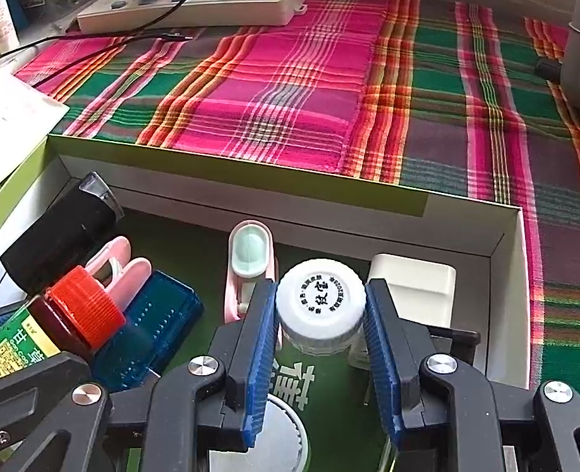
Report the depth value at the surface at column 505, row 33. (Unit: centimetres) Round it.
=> About 29 cm.
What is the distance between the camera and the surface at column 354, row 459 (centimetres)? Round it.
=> About 12 cm.
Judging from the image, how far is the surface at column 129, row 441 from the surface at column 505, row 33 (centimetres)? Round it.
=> About 39 cm.
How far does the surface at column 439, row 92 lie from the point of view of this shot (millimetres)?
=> About 234 mm.
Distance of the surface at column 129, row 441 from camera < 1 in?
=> No.
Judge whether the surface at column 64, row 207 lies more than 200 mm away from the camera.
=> No.
